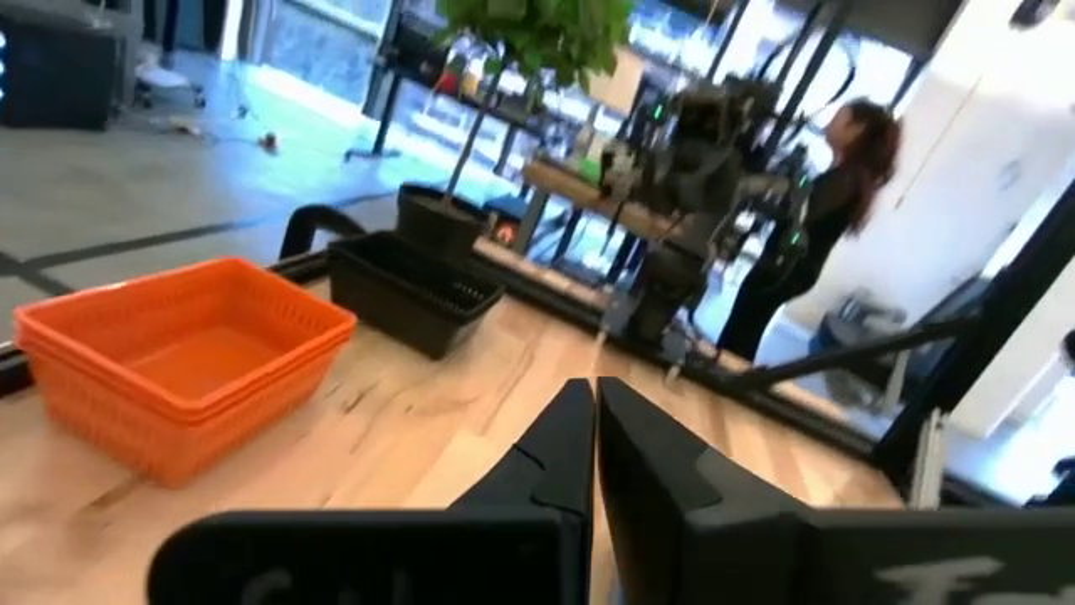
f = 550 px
Q1. What's the camera depth reading for the red-orange basket at <180, 353>, in centimeters?
A1. 38.2 cm

Q2. Width across the black basket at <409, 293>, please. Give it in centimeters.
A2. 16.3 cm

Q3. I'd like the distance from the camera to the black basket at <409, 293>. Give it in centimeters.
A3. 52.1 cm

